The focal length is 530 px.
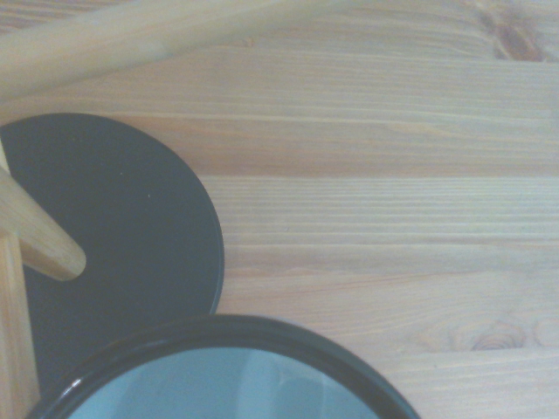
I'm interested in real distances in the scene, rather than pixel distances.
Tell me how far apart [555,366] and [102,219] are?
0.276m

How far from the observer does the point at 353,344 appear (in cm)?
29.9

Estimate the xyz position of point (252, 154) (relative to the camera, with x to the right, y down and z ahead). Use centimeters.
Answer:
(-1.4, -3.7, 31.3)

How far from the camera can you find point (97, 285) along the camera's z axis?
0.894 feet

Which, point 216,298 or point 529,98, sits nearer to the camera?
point 216,298

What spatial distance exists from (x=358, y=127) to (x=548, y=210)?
0.133m

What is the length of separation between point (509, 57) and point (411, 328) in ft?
0.645

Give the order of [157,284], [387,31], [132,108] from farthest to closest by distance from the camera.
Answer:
[387,31] → [132,108] → [157,284]

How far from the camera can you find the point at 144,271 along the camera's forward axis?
278 mm

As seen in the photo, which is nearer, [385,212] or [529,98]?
[385,212]

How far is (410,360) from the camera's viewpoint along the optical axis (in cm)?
30.3

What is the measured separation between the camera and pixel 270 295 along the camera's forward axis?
0.297m

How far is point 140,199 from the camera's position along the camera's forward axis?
0.288 meters

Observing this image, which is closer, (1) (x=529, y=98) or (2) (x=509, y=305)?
(2) (x=509, y=305)

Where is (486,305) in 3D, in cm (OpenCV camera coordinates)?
(12.6, 5.4, 31.9)

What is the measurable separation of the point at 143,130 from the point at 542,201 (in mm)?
252

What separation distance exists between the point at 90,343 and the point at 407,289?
177mm

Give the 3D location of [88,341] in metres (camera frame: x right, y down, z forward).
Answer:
(-0.093, 0.063, 0.263)

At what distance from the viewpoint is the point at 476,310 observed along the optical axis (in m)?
0.318

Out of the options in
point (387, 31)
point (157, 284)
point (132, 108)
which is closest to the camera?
point (157, 284)

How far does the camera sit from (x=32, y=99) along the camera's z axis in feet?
0.968

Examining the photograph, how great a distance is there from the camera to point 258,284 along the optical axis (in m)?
0.297
